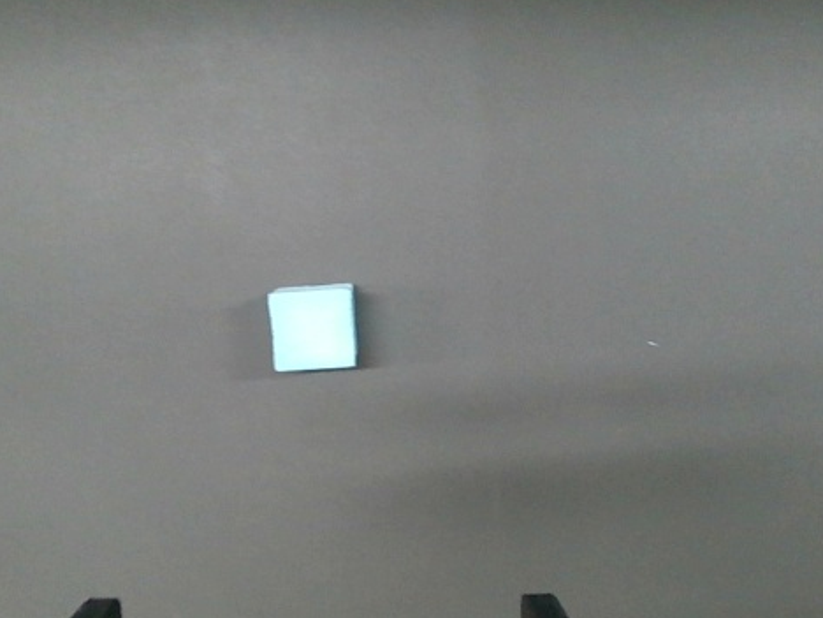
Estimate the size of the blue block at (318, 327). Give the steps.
Actual size ≈ 6.2 cm
Edges: (271, 330), (353, 325)
Size in pixels = √((353 - 271)² + (330 - 325)²) = 82 px
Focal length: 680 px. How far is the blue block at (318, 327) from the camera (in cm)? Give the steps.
Depth = focal length · actual size / size in pixels = 680 · 6.2 / 82 = 51.4 cm
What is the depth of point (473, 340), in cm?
57.1
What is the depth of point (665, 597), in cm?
61.6
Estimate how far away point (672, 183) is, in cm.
54.5
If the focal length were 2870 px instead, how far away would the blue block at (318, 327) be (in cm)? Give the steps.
Depth = focal length · actual size / size in pixels = 2870 · 6.2 / 82 = 217.0 cm
